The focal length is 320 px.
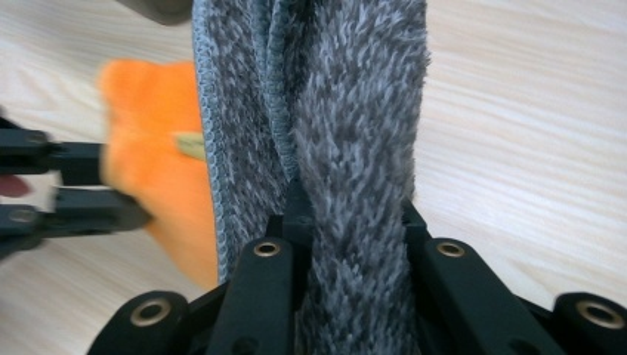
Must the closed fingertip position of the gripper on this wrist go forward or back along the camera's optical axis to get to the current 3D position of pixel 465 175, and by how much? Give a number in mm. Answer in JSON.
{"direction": "forward", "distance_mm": 102}

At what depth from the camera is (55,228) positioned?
0.414 feet

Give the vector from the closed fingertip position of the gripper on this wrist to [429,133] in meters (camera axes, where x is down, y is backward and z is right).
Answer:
(-0.038, -0.117, 0.075)

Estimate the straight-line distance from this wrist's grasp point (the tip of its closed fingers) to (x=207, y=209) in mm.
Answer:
47

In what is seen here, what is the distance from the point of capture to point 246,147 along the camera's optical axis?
0.099 metres

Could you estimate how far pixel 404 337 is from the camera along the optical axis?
0.068 meters

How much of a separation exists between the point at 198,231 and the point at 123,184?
0.034 metres

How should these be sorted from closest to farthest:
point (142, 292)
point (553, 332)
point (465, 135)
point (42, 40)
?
point (553, 332)
point (142, 292)
point (465, 135)
point (42, 40)

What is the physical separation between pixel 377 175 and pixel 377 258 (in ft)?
0.059

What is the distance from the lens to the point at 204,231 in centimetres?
11.5

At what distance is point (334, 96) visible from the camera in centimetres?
7.4

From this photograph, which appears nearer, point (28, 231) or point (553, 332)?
point (553, 332)

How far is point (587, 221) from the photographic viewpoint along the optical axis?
0.195m

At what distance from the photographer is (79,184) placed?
0.496 ft

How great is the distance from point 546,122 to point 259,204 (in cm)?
22.9

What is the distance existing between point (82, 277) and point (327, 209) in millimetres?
206

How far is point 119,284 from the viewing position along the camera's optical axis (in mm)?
198

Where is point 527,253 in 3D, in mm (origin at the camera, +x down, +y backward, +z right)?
(45, -189, 127)

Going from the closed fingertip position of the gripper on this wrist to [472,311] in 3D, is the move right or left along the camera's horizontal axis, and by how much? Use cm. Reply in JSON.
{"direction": "right", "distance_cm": 1.8}

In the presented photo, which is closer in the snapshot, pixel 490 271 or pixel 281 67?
pixel 490 271

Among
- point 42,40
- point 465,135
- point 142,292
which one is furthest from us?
point 42,40

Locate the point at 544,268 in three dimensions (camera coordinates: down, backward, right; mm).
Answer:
(53, -185, 135)

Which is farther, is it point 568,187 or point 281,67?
point 568,187

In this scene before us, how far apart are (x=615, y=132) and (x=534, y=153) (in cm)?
5.9

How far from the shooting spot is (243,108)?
9.8 cm

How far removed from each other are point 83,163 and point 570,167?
0.282 meters

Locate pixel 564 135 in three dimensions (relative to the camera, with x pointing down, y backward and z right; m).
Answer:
(-0.029, -0.222, 0.175)
